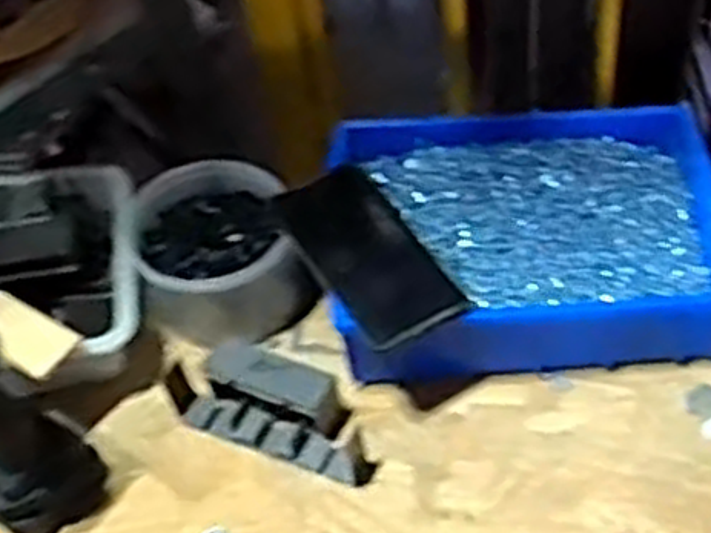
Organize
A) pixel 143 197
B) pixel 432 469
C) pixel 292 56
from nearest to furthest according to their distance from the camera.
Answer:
pixel 432 469
pixel 143 197
pixel 292 56

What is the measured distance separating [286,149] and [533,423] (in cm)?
40.6

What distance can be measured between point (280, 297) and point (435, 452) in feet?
0.559

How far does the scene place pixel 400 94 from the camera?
1.065 m

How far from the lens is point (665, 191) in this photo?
830mm

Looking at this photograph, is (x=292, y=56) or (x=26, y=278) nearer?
(x=26, y=278)

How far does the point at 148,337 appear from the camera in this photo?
2.804 ft

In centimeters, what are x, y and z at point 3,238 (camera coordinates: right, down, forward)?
(-24.5, -1.8, 84.9)

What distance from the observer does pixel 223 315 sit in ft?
2.777

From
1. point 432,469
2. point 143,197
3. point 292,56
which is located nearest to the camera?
point 432,469

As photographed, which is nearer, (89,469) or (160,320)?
(89,469)

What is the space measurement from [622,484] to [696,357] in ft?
0.400

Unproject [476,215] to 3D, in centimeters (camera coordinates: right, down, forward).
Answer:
(9.4, -3.9, 83.4)

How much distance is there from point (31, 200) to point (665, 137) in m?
0.484

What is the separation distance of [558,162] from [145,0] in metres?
0.323

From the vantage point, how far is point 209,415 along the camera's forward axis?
0.817 m

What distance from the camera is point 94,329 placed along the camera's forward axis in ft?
2.621

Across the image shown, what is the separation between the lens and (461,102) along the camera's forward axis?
106.8 cm

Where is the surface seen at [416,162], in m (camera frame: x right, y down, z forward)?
(0.051, -0.083, 0.871)

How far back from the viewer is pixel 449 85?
1062mm

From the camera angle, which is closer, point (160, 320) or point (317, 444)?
point (317, 444)

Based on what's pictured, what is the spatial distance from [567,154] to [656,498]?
291mm

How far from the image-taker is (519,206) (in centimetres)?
83.9
